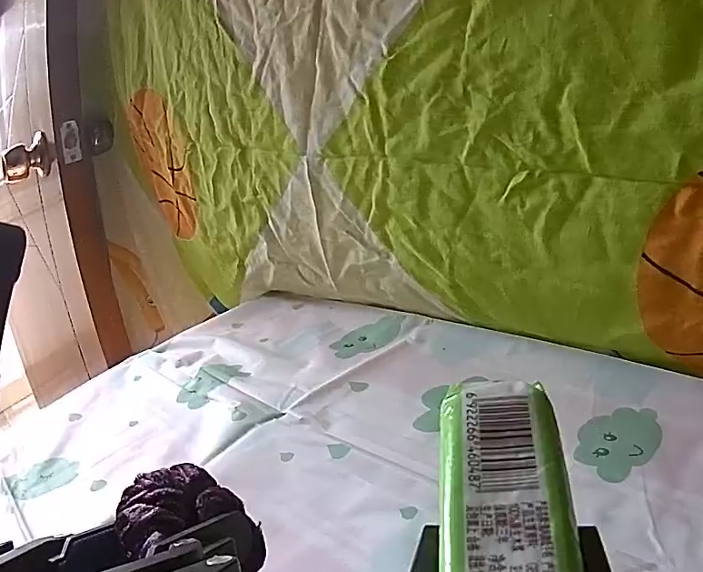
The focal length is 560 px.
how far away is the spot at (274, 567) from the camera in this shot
about 8.4in

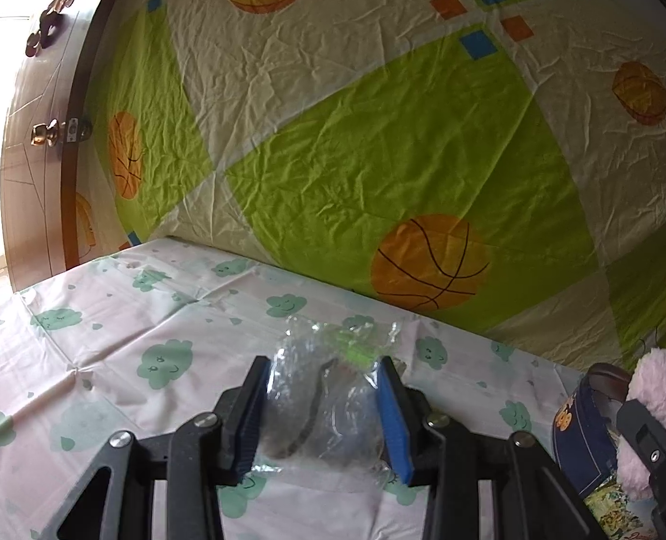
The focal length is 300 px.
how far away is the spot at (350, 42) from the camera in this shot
about 11.4in

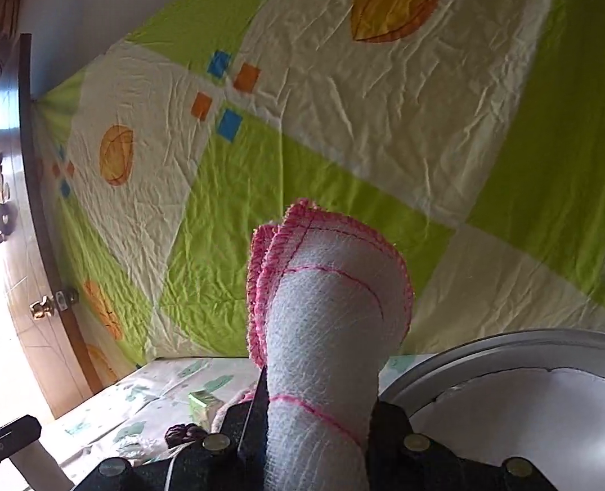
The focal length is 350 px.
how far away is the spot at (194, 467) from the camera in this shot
about 2.5in

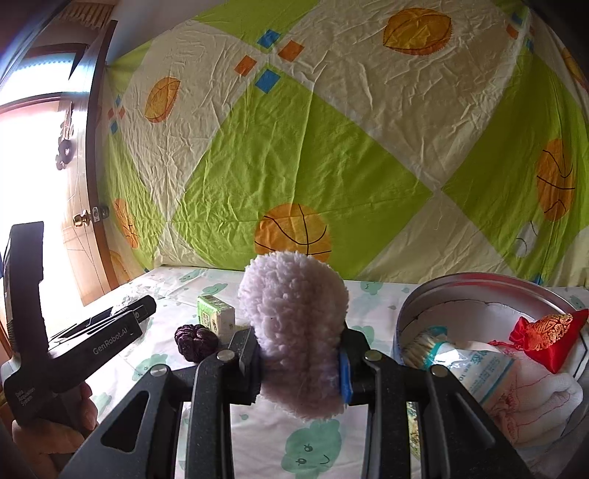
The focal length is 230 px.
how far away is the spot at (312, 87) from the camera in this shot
about 11.4in

